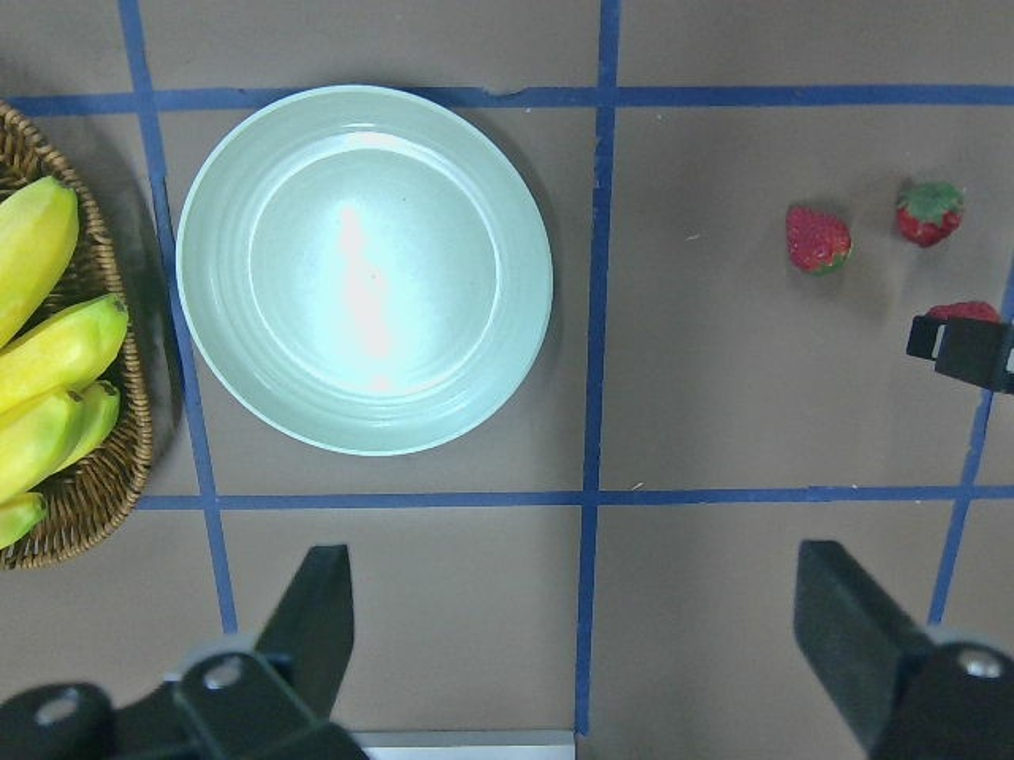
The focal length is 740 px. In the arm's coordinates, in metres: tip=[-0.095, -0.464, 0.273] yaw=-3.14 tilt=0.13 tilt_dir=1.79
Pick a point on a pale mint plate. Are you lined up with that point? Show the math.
Pale mint plate: at (365, 265)
Spot straight below the gripper: (536, 292)
Gap right in the picture ~ -0.093 m
Gap up in the picture ~ 0.015 m
Picture right, in the arm's axes = (cos(yaw), sin(yaw)) = (cos(-3.14), sin(-3.14)) = (-1.000, -0.002)
Picture up, in the arm's axes = (-sin(yaw), cos(yaw)) = (0.002, -1.000)
Move = gap right * picture right + gap up * picture up = -0.093 * (-1.000, -0.002) + 0.015 * (0.002, -1.000) = (0.093, -0.015) m
Goal = tip + move = (-0.095, -0.464) + (0.093, -0.015) = (-0.002, -0.479) m
Distance to move = sqrt(0.093**2 + (-0.015)**2) = 0.094 m
Lined up (within 0.02 m)? 0.094 >= 0.02, so no
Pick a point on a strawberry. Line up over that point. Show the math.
Strawberry: at (930, 206)
Spot straight below the gripper: (536, 292)
Gap right in the picture ~ 0.204 m
Gap up in the picture ~ 0.043 m
Picture right, in the arm's axes = (cos(yaw), sin(yaw)) = (cos(-3.14), sin(-3.14)) = (-1.000, -0.002)
Picture up, in the arm's axes = (-sin(yaw), cos(yaw)) = (0.002, -1.000)
Move = gap right * picture right + gap up * picture up = 0.204 * (-1.000, -0.002) + 0.043 * (0.002, -1.000) = (-0.204, -0.043) m
Goal = tip + move = (-0.095, -0.464) + (-0.204, -0.043) = (-0.299, -0.507) m
Distance to move = sqrt((-0.204)**2 + (-0.043)**2) = 0.208 m
Already lined up (within 0.02 m)? 0.208 >= 0.02, so no
